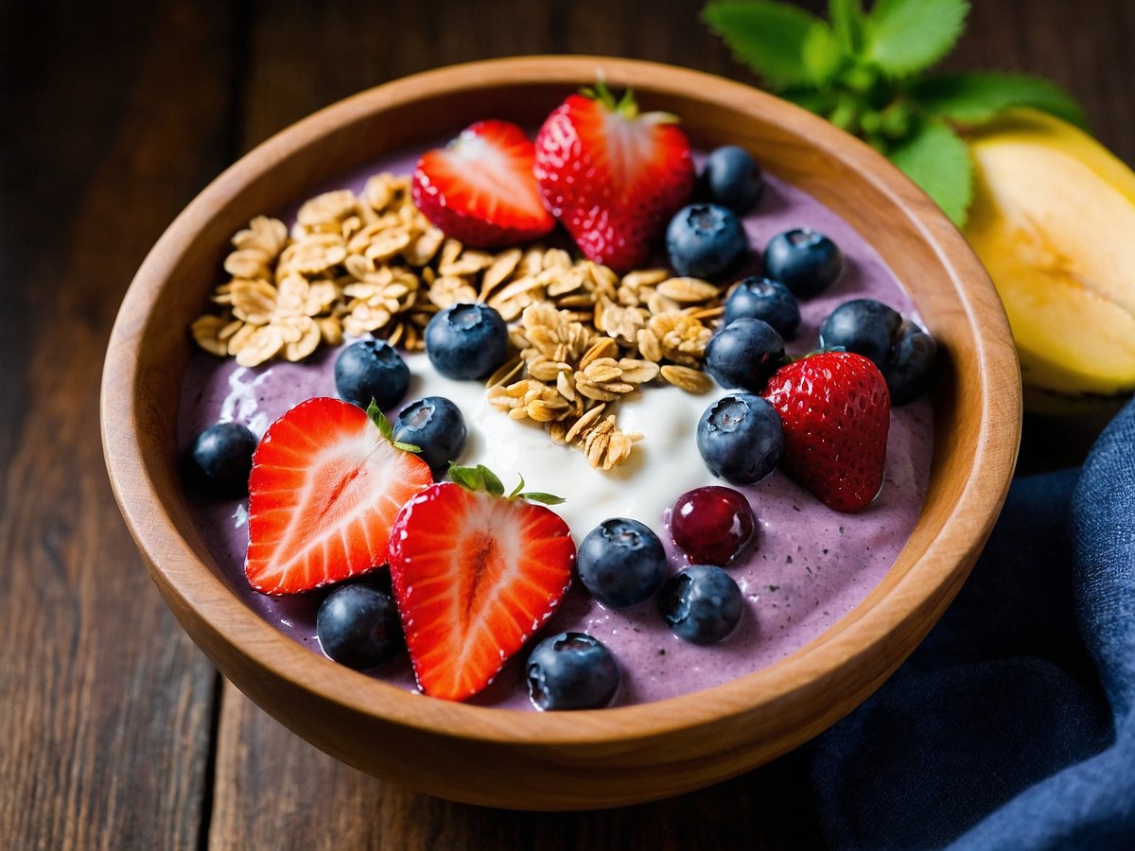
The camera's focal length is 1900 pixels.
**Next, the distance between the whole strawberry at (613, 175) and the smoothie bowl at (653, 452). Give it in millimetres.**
Roughly 62 mm.

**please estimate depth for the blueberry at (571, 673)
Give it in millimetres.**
Around 307 mm.

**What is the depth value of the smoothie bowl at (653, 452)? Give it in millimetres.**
Roughly 337 mm from the viewpoint.

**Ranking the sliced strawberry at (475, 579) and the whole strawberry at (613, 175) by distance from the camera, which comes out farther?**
The more distant is the whole strawberry.

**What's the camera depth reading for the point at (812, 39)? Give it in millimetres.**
422 mm, roughly.

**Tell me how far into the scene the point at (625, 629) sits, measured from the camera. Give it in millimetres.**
The point at (625, 629) sits about 321 mm away.

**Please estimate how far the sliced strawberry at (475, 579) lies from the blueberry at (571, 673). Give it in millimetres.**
Around 24 mm, point to point.

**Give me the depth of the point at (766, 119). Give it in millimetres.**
Approximately 385 mm.

